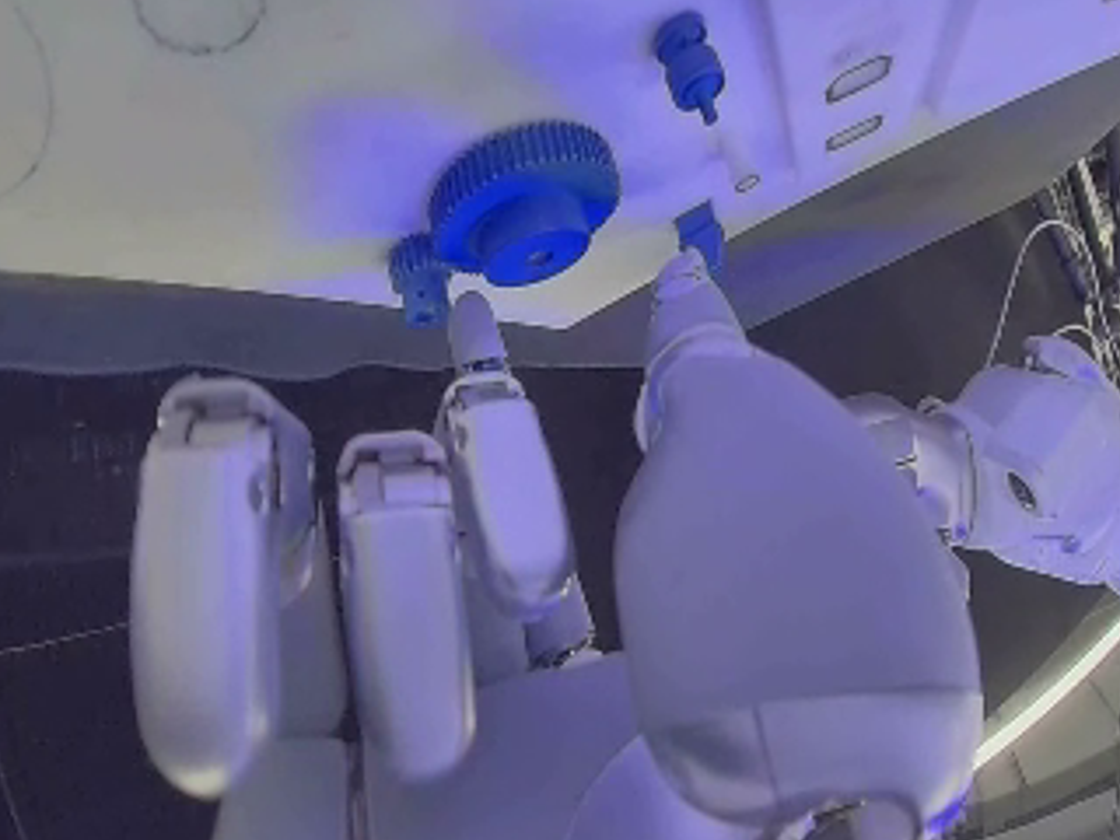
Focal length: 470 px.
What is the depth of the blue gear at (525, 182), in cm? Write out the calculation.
Actual size ≈ 4.3 cm
Edges: (525, 127), (525, 281)
Size in pixels = 281 - 127 = 154 px
Distance = focal length · actual size / size in pixels = 470 · 4.3 / 154 = 13.1 cm
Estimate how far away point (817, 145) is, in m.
0.168
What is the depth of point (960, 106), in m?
0.176
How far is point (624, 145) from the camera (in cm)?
14.7
